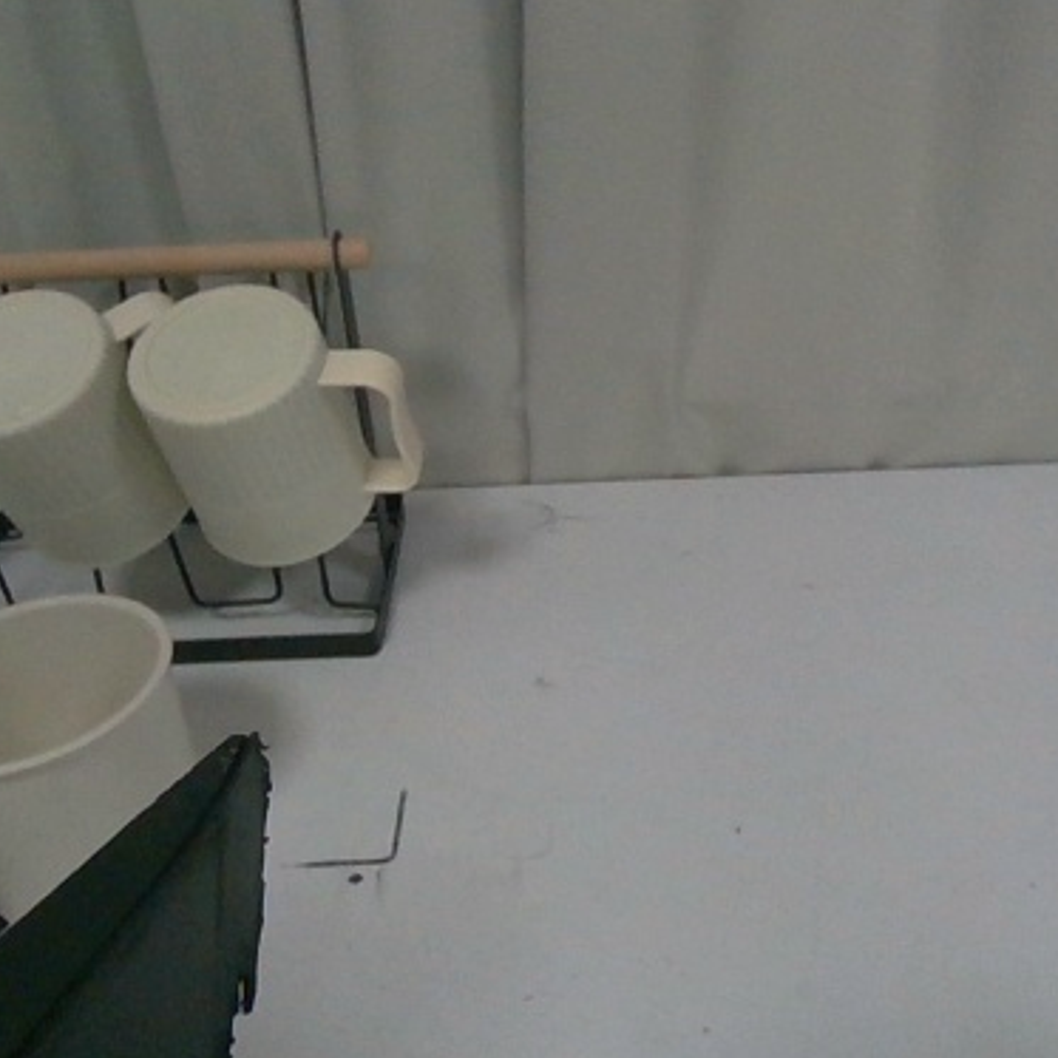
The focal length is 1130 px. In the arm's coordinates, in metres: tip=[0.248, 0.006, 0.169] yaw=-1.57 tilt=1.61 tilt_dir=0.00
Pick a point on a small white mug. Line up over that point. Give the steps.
Small white mug: at (18, 390)
Going straight down, the gripper lands: below the image
Error right in the image ≈ -0.227 m
Error up in the image ≈ 0.314 m
Image right, in the arm's axes = (cos(yaw), sin(yaw)) = (cos(-1.57), sin(-1.57)) = (0.001, -1.000)
Image up, in the arm's axes = (-sin(yaw), cos(yaw)) = (1.000, 0.001)
Move = error right × image right + error up × image up = -0.227 × (0.001, -1.000) + 0.314 × (1.000, 0.001) = (0.314, 0.227) m
Goal = tip + move = (0.248, 0.006) + (0.314, 0.227) = (0.562, 0.233) m
Length of the move = √(0.314² + 0.227²) = 0.387 m
Already lined up (within 0.02 m)? 0.387 ≥ 0.02, so no
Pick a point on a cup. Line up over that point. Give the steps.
Cup: at (83, 687)
Going straight down, the gripper lands: below the image
Error right in the image ≈ -0.207 m
Error up in the image ≈ 0.265 m
Image right, in the arm's axes = (cos(yaw), sin(yaw)) = (cos(-1.57), sin(-1.57)) = (0.001, -1.000)
Image up, in the arm's axes = (-sin(yaw), cos(yaw)) = (1.000, 0.001)
Move = error right × image right + error up × image up = -0.207 × (0.001, -1.000) + 0.265 × (1.000, 0.001) = (0.265, 0.207) m
Goal = tip + move = (0.248, 0.006) + (0.265, 0.207) = (0.513, 0.213) m
Length of the move = √(0.265² + 0.207²) = 0.336 m
Already lined up (within 0.02 m)? 0.336 ≥ 0.02, so no
